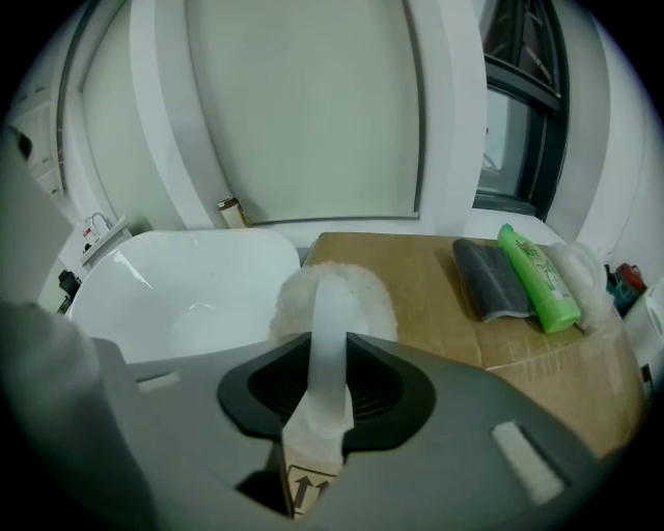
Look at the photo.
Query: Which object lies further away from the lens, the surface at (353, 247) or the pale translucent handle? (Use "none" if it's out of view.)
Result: The surface at (353, 247)
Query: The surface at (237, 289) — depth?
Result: 61 centimeters
